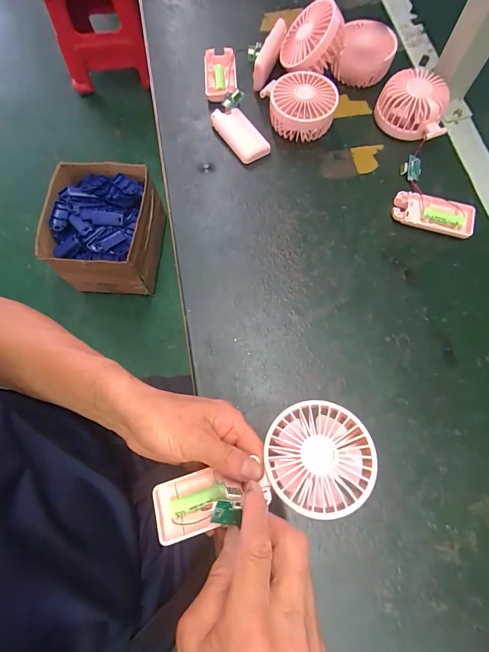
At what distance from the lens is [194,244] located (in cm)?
41.0

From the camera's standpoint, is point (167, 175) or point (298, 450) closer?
point (298, 450)

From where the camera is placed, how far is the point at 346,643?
10.95 inches

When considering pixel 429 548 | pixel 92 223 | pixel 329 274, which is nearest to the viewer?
pixel 429 548

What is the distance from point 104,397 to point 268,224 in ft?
0.900

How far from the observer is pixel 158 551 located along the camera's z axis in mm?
369

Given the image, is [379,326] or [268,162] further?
[268,162]

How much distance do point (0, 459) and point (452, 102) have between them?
0.683m

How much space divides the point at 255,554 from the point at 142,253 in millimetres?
993

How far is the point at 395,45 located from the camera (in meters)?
0.458

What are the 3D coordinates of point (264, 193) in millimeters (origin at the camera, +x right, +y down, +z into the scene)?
(26, -171, 420)

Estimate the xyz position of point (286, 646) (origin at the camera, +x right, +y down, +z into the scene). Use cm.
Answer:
(2.3, 17.5, 17.8)

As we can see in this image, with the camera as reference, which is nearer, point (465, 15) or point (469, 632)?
point (469, 632)

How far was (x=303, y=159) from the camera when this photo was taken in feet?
1.442

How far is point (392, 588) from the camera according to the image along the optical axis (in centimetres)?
29.4

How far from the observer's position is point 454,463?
32.6 cm

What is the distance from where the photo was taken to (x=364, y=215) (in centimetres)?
41.5

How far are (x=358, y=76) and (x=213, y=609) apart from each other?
635 mm

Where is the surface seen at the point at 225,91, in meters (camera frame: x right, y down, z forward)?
(-0.027, -0.328, 0.455)

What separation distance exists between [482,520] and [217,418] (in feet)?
0.895

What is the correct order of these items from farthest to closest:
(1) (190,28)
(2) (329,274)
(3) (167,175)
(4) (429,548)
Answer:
(1) (190,28) > (3) (167,175) > (2) (329,274) > (4) (429,548)

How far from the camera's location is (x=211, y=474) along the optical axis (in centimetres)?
28.3

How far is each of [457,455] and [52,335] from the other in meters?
0.422
